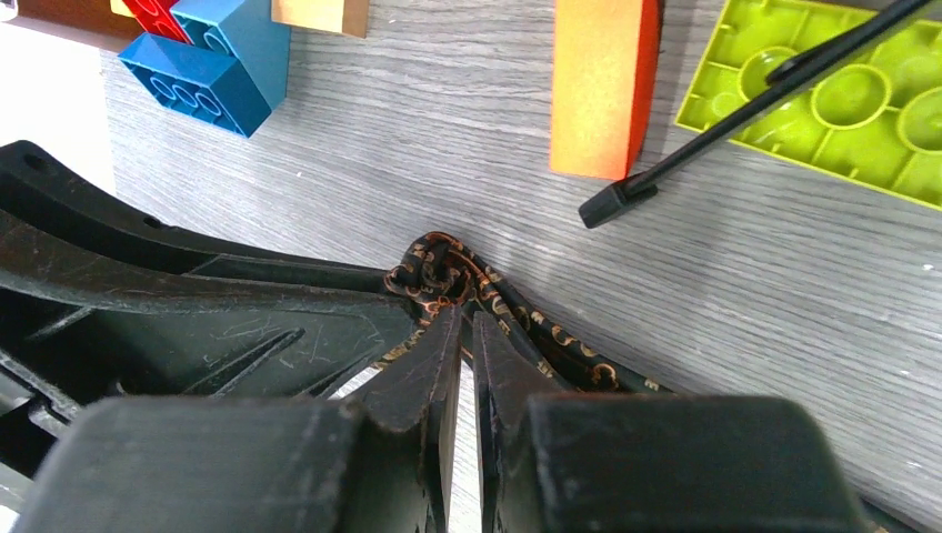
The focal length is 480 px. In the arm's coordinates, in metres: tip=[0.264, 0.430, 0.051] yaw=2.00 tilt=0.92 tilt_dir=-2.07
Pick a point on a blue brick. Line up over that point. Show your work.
Blue brick: pixel (198, 80)
Spot straight below the gripper: (517, 302)
Error right in the picture ~ -0.136 m
Error up in the picture ~ 0.085 m
Picture right, in the arm's axes = (cos(yaw), sin(yaw)) = (cos(2.00), sin(2.00)) = (-0.416, 0.909)
Picture up, in the arm's axes = (-sin(yaw), cos(yaw)) = (-0.909, -0.416)
Move = error right * picture right + error up * picture up = -0.136 * (-0.416, 0.909) + 0.085 * (-0.909, -0.416) = (-0.021, -0.159) m
Target = tip + move = (0.264, 0.430) + (-0.021, -0.159) = (0.243, 0.271) m
Length of the move = sqrt((-0.021)**2 + (-0.159)**2) = 0.160 m
Already lined up (within 0.02 m)? 0.160 >= 0.02, so no
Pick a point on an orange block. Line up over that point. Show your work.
Orange block: pixel (607, 28)
Spot straight below the gripper: (517, 302)
Error right in the picture ~ 0.037 m
Error up in the picture ~ 0.082 m
Picture right, in the arm's axes = (cos(yaw), sin(yaw)) = (cos(2.00), sin(2.00)) = (-0.416, 0.909)
Picture up, in the arm's axes = (-sin(yaw), cos(yaw)) = (-0.909, -0.416)
Move = error right * picture right + error up * picture up = 0.037 * (-0.416, 0.909) + 0.082 * (-0.909, -0.416) = (-0.090, 0.000) m
Target = tip + move = (0.264, 0.430) + (-0.090, 0.000) = (0.174, 0.430) m
Length of the move = sqrt((-0.090)**2 + 0.000**2) = 0.090 m
Already lined up (within 0.02 m)? 0.090 >= 0.02, so no
